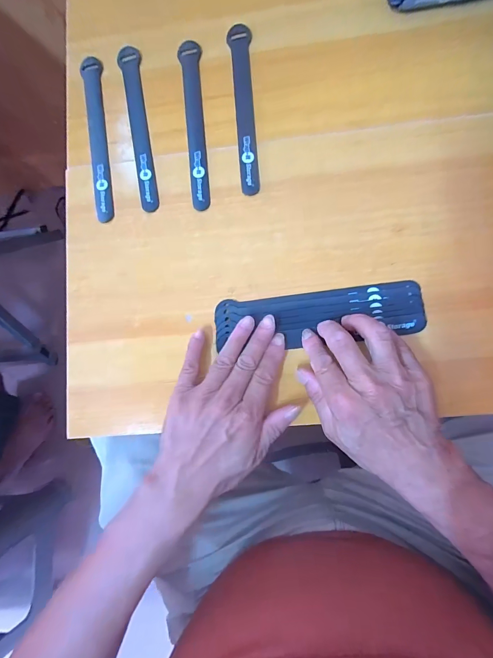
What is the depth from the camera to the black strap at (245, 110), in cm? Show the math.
Opposite edges: (238, 24), (247, 195)
Physical size across the view ≈ 18.6 cm
Size in pixels = √((247 - 238)² + (195 - 24)²) = 171 px
Focal length ≈ 320 px
Depth = focal length × physical size / size in pixels = 320 × 18.6 / 171 = 34.8 cm
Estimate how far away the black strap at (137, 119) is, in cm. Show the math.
Opposite edges: (127, 46), (148, 212)
Physical size across the view ≈ 18.6 cm
Size in pixels = √((148 - 127)² + (212 - 46)²) = 167 px
Depth = focal length × physical size / size in pixels = 320 × 18.6 / 167 = 35.6 cm
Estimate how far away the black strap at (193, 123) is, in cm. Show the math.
Opposite edges: (188, 40), (199, 211)
Physical size across the view ≈ 18.8 cm
Size in pixels = √((199 - 188)² + (211 - 40)²) = 171 px
Depth = focal length × physical size / size in pixels = 320 × 18.8 / 171 = 35.2 cm
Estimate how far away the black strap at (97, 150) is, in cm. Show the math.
Opposite edges: (90, 56), (103, 222)
Physical size across the view ≈ 18.7 cm
Size in pixels = √((103 - 90)² + (222 - 56)²) = 167 px
Depth = focal length × physical size / size in pixels = 320 × 18.7 / 167 = 35.8 cm
